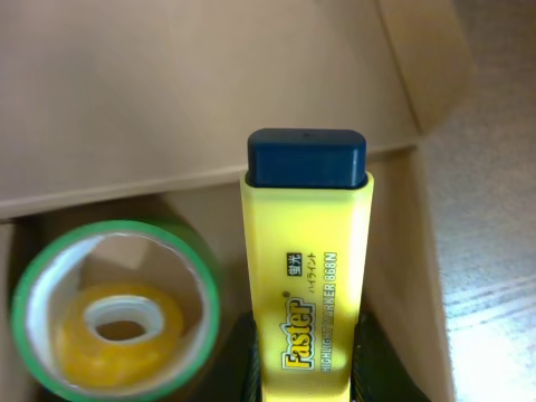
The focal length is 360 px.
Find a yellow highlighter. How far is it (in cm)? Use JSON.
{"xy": [307, 183], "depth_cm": 7.1}
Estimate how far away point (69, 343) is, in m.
0.171
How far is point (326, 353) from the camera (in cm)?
8.5
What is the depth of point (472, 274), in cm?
26.3
